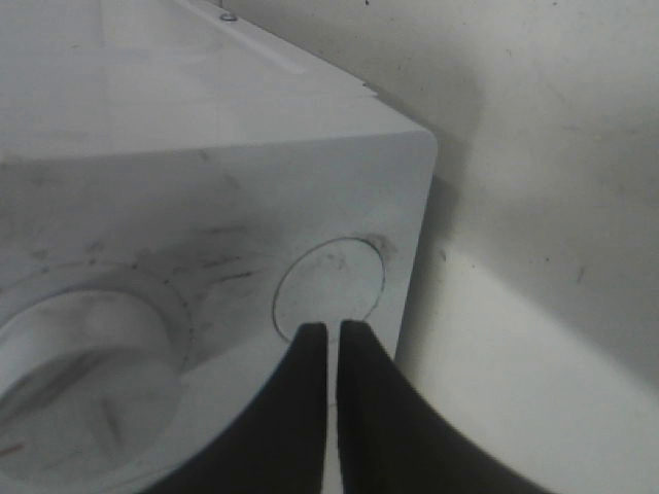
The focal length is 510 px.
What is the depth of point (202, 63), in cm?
16.9
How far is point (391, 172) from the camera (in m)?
0.134
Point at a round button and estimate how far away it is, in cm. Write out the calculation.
Pixel: (333, 285)
Edge pixels: (276, 327), (379, 255)
Apparent span = sqrt((379 - 276)^2 + (327 - 255)^2) = 126 px
Physical span ≈ 3.5 cm
Distance = focal length * physical span / apparent span = 510 * 3.5 / 126 = 14.2 cm
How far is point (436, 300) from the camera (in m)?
0.178
